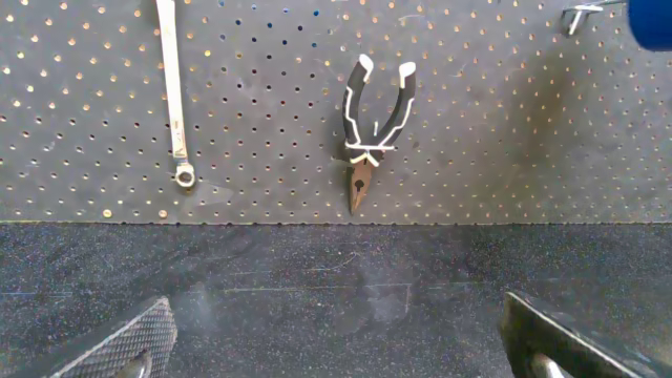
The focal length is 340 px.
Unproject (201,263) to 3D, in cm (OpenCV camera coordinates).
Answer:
(-11.7, 6.7, 31.1)

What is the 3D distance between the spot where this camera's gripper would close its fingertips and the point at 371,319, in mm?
196

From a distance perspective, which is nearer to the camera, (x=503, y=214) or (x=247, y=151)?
(x=247, y=151)

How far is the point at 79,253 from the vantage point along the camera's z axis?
0.997 ft

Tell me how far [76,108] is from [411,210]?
13.40 inches

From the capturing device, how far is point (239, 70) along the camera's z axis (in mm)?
299

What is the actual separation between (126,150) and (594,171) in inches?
20.18

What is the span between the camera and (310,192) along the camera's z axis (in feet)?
1.19

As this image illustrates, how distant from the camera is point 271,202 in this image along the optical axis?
35.9cm

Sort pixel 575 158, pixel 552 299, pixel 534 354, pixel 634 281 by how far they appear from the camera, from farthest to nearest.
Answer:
pixel 575 158 → pixel 634 281 → pixel 552 299 → pixel 534 354

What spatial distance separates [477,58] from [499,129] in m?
0.08

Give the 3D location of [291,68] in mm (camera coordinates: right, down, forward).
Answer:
(-33, -108, 303)

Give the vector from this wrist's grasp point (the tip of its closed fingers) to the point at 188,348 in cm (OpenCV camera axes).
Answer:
(-10.0, 7.6, 14.3)

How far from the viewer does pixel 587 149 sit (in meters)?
0.39

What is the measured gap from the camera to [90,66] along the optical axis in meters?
0.28

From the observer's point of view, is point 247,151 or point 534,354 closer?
point 534,354

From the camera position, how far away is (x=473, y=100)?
13.42 inches

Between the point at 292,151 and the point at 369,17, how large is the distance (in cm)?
13.9

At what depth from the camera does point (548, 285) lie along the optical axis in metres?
0.33

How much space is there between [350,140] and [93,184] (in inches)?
9.76

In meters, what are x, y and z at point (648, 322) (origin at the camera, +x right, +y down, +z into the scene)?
(0.287, 0.120, 0.304)

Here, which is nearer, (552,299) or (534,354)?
(534,354)

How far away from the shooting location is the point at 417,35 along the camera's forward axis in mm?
304

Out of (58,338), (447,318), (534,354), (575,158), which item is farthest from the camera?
(575,158)

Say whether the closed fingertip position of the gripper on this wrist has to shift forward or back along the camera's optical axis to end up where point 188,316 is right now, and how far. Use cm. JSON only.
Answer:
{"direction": "forward", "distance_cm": 16.5}

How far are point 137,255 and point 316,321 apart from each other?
0.579 feet

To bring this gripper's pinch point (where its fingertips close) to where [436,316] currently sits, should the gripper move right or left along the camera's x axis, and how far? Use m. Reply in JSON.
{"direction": "right", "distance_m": 0.090}
